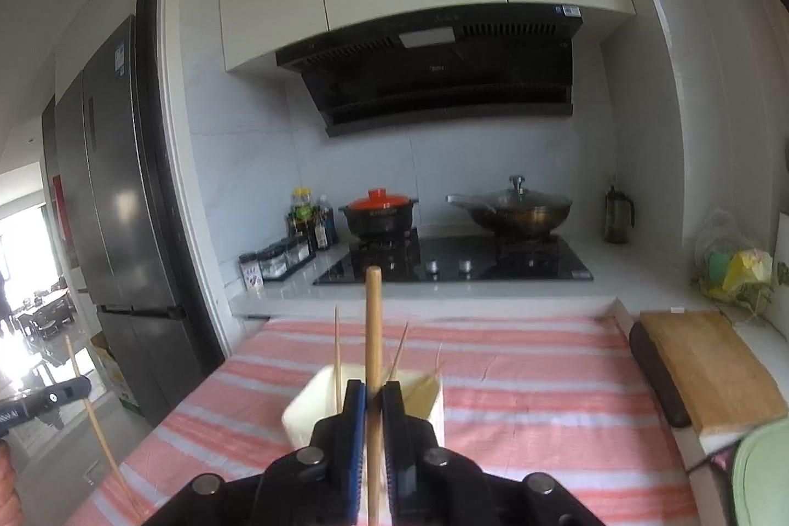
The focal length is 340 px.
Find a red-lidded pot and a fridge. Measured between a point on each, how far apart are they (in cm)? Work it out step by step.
Red-lidded pot: pixel (380, 212), depth ≈ 95.1 cm
Fridge: pixel (115, 228), depth ≈ 95.0 cm
Difference across the image ≈ 96.5 cm
Depth difference = 95.1 - 95.0 = 0.1 cm
Straight-line distance = √(difference across the image² + depth difference²) = √(96.5² + 0.1²) = 96.5 cm
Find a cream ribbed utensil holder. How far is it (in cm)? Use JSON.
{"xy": [306, 412], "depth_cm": 38.5}
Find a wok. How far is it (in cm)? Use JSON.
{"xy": [512, 212], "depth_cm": 77.1}
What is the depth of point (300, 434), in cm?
33.4
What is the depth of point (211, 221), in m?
0.88
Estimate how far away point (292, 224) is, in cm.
123.8
